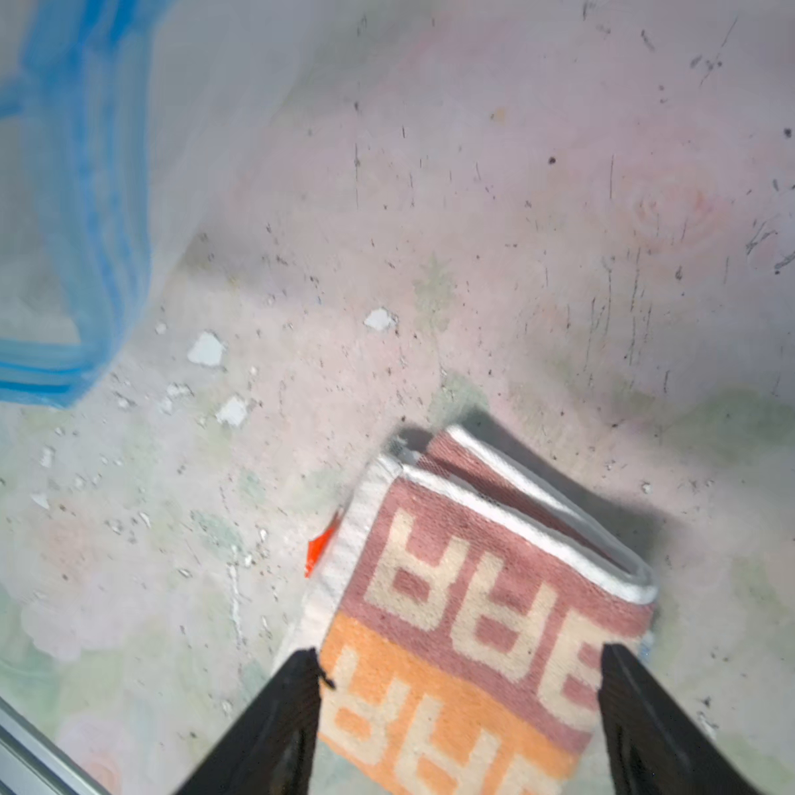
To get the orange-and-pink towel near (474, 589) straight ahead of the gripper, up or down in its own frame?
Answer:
Down.
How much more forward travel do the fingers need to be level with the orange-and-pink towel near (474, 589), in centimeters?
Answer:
~8.3 cm.
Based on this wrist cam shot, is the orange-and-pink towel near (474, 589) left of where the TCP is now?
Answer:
Nope.
